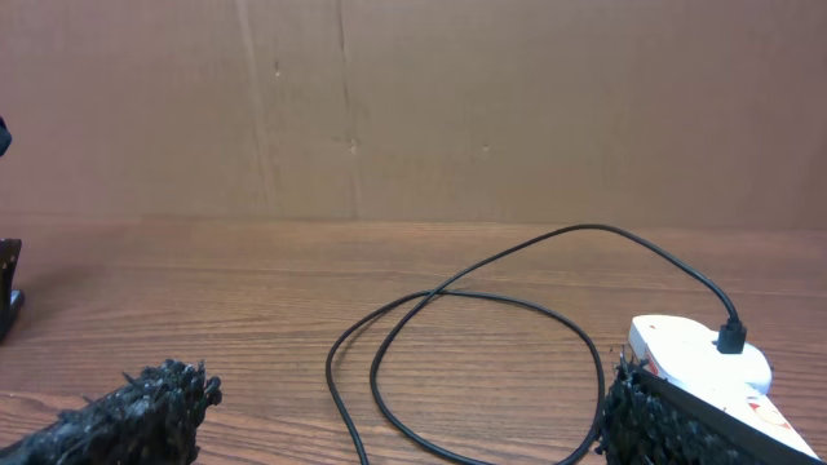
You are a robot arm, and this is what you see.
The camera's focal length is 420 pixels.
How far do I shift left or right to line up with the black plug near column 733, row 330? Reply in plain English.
About 21.3 cm right, I think.

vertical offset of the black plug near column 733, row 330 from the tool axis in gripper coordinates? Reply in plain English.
Shift 10.2 cm down.

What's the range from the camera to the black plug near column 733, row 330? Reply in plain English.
Estimated at 27.4 cm.

